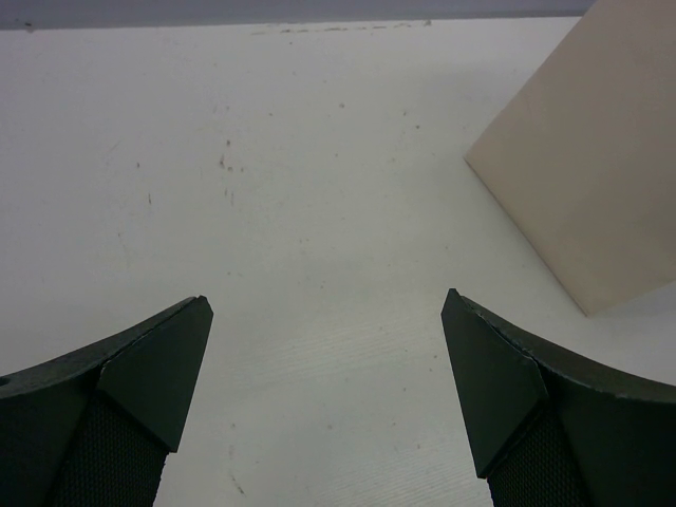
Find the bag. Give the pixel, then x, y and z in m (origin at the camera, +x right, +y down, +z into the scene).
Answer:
(592,158), at (0.254, -0.100, 0.418)

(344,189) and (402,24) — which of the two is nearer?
(344,189)

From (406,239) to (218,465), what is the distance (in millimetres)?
313

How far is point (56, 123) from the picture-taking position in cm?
47.9

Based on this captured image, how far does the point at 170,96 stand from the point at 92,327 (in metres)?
0.30

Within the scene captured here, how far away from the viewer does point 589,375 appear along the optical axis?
7.6 centimetres

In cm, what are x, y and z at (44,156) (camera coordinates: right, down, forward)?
(-34.0, -11.3, 46.1)

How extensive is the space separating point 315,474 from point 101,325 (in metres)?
0.26

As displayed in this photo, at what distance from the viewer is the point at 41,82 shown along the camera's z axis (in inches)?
19.54

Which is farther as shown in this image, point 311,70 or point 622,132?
point 311,70

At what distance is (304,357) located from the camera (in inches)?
16.82

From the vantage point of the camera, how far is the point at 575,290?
0.50m

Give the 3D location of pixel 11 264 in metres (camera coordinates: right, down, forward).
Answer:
(-0.338, 0.008, 0.412)

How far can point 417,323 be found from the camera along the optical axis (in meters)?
0.46

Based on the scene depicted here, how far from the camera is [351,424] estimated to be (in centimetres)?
41.1

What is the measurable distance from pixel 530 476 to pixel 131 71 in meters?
0.61

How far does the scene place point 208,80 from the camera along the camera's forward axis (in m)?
0.54

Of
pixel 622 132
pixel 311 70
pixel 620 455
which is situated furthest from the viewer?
pixel 311 70
